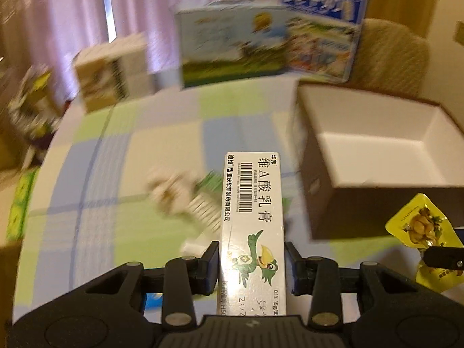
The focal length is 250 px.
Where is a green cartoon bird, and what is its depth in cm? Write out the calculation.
Location: (247, 263)
Edges: (237, 270), (272, 254)
Apparent size = √((272 - 237)² + (270 - 254)²) = 38 px
True size ≈ 2.1 cm
Distance = focal length · true size / apparent size = 250 · 2.1 / 38 = 13.8 cm
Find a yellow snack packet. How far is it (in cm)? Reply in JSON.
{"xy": [419, 224], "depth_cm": 20.0}
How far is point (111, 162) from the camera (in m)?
0.405
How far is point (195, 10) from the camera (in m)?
0.433
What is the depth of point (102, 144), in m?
0.433
